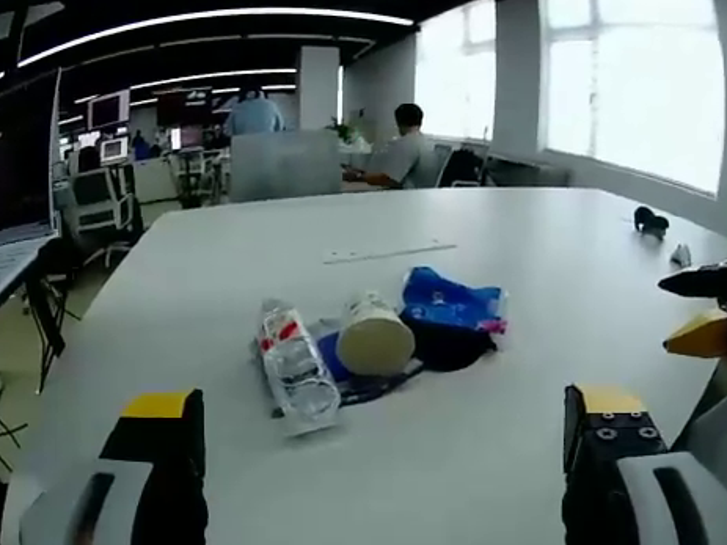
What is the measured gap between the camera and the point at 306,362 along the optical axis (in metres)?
0.294

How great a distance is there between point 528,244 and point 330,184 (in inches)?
32.61

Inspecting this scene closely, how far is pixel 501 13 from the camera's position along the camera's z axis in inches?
95.50

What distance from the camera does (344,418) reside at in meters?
0.288

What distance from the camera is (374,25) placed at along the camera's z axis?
423.9 centimetres

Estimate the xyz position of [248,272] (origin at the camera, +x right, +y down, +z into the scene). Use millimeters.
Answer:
(-206, 2, 576)

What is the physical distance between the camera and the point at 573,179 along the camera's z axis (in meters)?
2.291

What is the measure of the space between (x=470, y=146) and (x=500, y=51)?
44.30 inches

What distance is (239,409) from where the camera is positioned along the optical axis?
0.290 metres

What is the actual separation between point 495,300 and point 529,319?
0.277ft

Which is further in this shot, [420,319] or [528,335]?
[528,335]

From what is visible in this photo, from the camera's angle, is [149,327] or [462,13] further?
[462,13]

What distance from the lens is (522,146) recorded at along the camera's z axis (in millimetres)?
2743

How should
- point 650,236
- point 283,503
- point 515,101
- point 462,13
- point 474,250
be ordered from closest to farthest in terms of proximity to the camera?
point 283,503 → point 474,250 → point 650,236 → point 515,101 → point 462,13

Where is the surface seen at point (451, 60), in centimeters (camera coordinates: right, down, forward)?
(107.9, -260.8, 341.2)

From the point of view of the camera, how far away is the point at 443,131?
3.863m

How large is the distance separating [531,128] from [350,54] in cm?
430.3

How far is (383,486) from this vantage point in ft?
0.724

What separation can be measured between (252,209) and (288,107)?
5.282 meters

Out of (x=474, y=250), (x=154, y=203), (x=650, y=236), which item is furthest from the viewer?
(x=154, y=203)

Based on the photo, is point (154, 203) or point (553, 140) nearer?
point (553, 140)

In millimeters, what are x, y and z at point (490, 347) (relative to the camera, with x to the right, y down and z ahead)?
(153, 93, 377)

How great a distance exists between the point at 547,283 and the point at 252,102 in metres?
2.506
